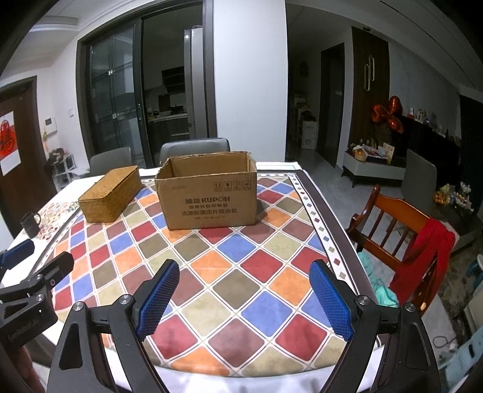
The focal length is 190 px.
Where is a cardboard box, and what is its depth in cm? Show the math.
Position in the image: (202, 190)
Opposite edges: (157, 193), (256, 187)
Apparent span = √((256 - 157)² + (193 - 187)²) = 99 px
Physical span ≈ 22.5 cm
Depth = focal length × physical span / apparent span = 190 × 22.5 / 99 = 43.2 cm
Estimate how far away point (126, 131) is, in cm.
151.8
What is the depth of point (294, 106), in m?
3.41
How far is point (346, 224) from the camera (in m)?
1.56
